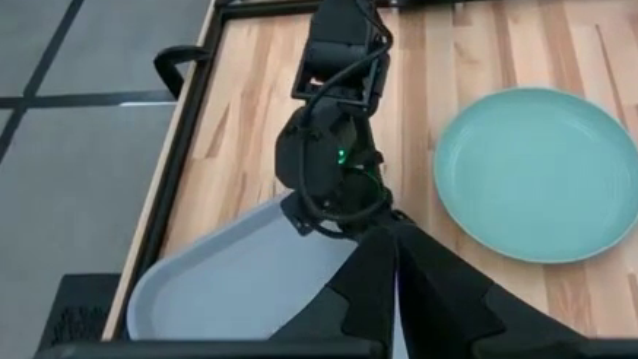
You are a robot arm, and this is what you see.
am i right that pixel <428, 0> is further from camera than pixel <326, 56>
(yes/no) yes
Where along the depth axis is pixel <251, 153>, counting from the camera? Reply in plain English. About 708 mm from the camera.
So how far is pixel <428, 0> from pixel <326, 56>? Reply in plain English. 423 mm or so.
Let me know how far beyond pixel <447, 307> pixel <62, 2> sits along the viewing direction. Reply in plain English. Estimated 2523 mm.
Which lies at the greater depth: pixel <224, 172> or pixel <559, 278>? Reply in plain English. It's pixel <224, 172>.
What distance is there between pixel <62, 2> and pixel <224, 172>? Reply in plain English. Close to 2453 mm.
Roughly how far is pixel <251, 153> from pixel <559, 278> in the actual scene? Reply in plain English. About 443 mm, straight-line.
